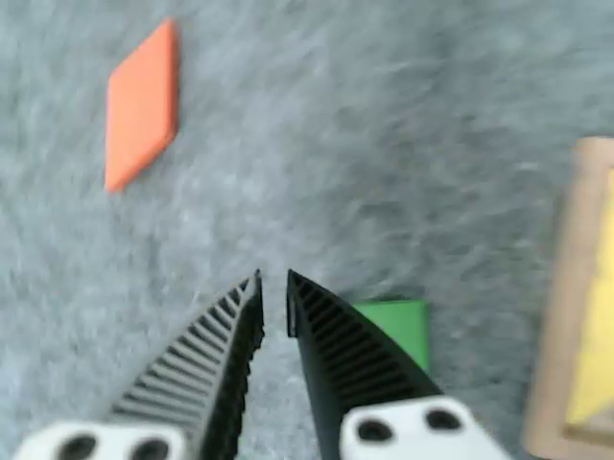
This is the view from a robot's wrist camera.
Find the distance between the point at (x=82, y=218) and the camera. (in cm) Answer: 19 cm
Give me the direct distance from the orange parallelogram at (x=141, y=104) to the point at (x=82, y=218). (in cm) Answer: 6 cm
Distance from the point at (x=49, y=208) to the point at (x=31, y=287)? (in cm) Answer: 4 cm
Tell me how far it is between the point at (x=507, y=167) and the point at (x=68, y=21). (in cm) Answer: 19 cm
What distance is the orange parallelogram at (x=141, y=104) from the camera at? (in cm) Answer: 17 cm
